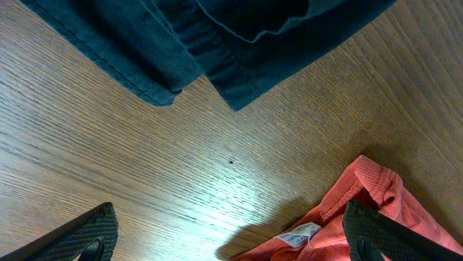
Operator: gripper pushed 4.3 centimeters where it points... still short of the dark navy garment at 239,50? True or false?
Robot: false
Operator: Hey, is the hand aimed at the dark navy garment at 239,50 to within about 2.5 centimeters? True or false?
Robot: false
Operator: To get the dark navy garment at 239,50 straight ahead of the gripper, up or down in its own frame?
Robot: up
